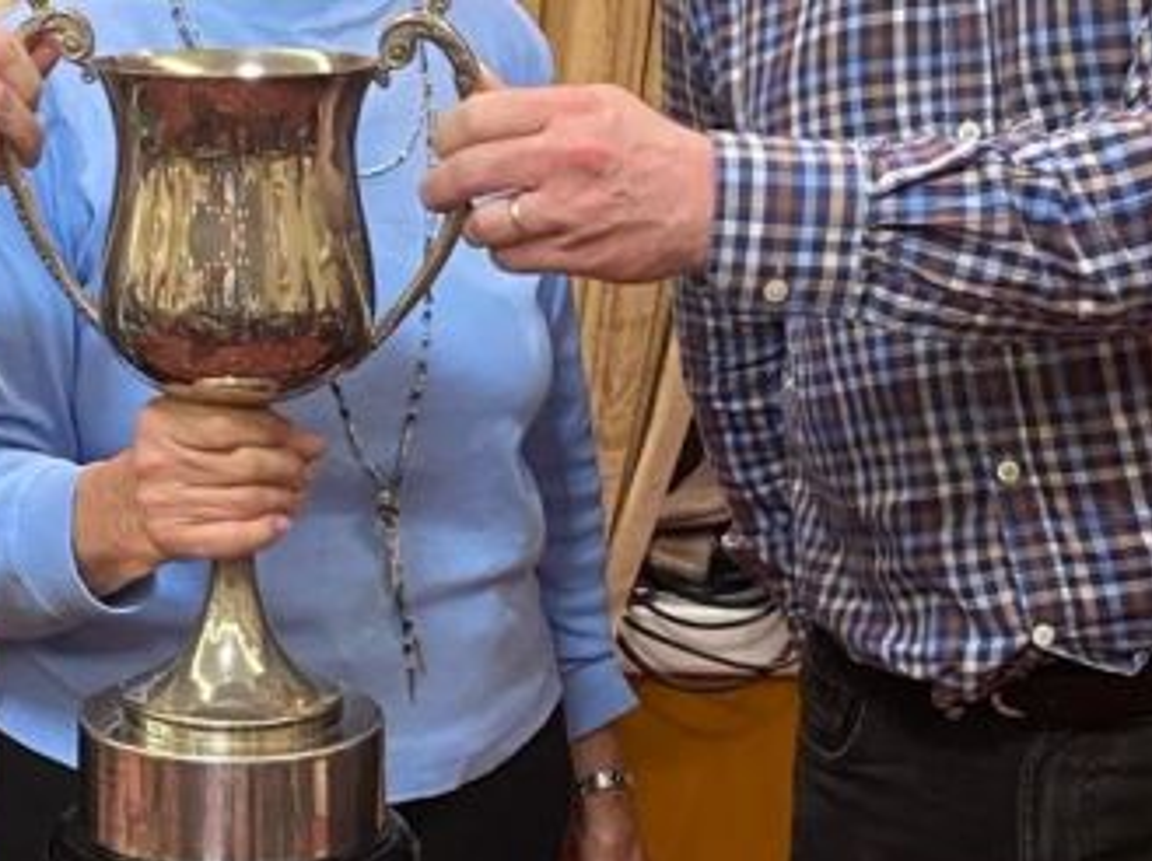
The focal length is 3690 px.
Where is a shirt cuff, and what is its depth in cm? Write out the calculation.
Position in the image: (789, 222)
Edges: (786, 313), (789, 141)
Size in the image = √((789 − 786)² + (313 − 141)²) = 172 px
True size ≈ 9.4 cm
Distance from the camera = focal length × true size / size in the image = 3690 × 9.4 / 172 = 201.7 cm
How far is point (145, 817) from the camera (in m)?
2.122
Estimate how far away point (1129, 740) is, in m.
2.268
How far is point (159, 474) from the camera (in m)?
2.087
